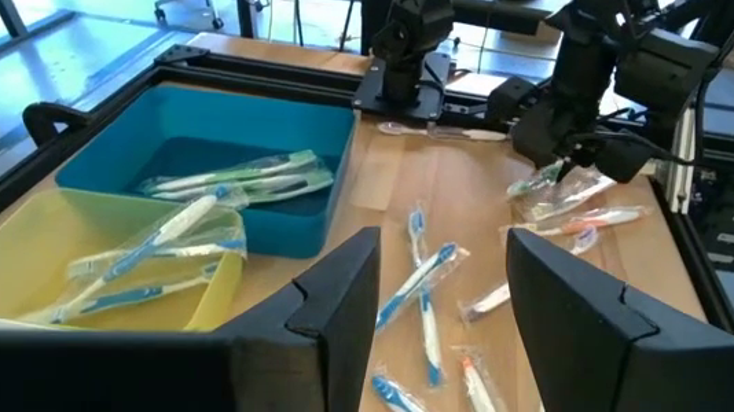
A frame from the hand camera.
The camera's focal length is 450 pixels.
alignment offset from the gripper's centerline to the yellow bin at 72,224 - 0.32 m left / 0.13 m down
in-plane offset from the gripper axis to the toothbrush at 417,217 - 0.01 m right / 0.16 m down
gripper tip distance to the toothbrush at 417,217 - 0.37 m
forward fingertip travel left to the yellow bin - 0.27 m
